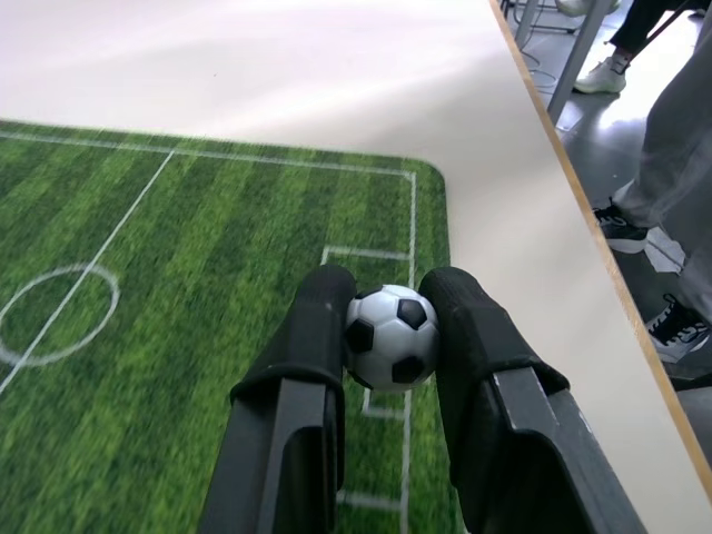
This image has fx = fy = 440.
Operator: Looking at this photo, what's the depth of the ball at pixel (x=391, y=334)?
A: 150mm
B: 83mm
Robot: B
Operator: Depth comparison between the surface at (x=285, y=168) and the surface at (x=191, y=439): which is farther?
A: the surface at (x=285, y=168)
B: the surface at (x=191, y=439)
Robot: A
Operator: Tell me the distance from the camera to the surface at (x=309, y=172).
A: 693mm
B: 1317mm
C: 364mm
D: 192mm
Robot: D
Operator: depth check: the surface at (x=353, y=175) vs the surface at (x=646, y=414), which is farther
A: the surface at (x=353, y=175)
B: the surface at (x=646, y=414)
Robot: A
Operator: Tell me the distance from the camera to the surface at (x=46, y=136).
A: 217mm
B: 357mm
Robot: A
